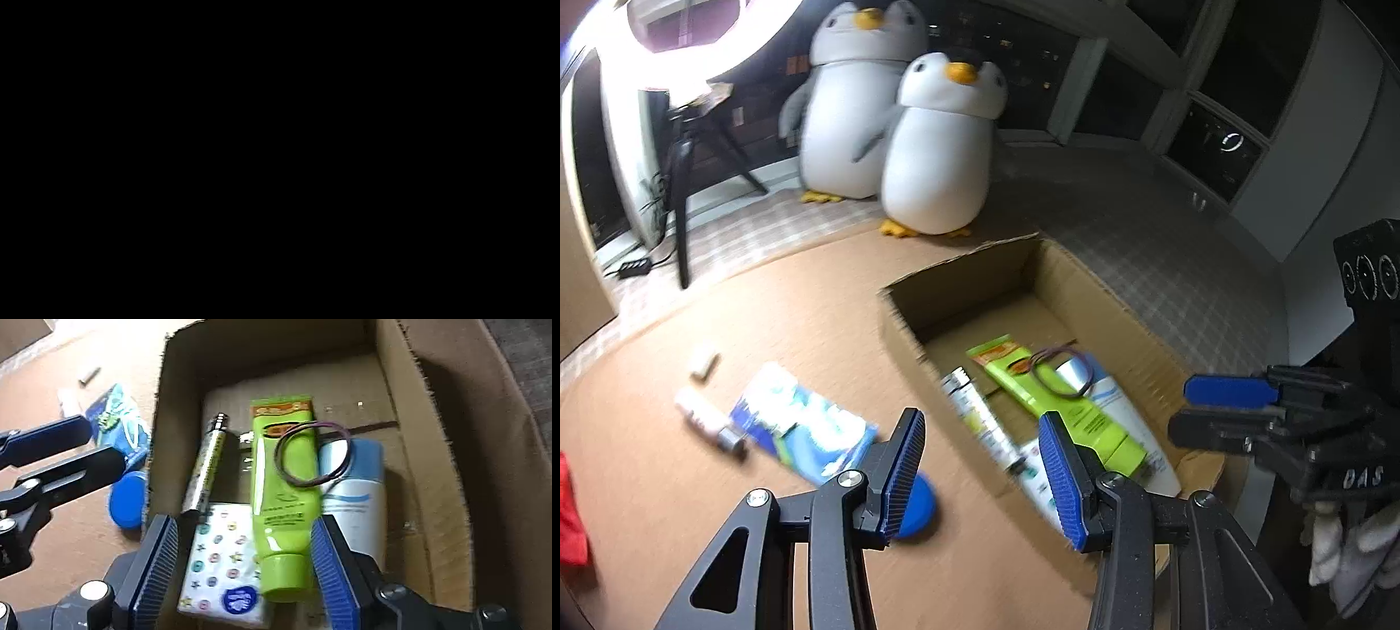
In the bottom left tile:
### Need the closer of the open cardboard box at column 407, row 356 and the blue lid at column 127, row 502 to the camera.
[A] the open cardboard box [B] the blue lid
[A]

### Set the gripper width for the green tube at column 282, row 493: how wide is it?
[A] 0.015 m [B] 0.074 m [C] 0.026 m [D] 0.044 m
[D]

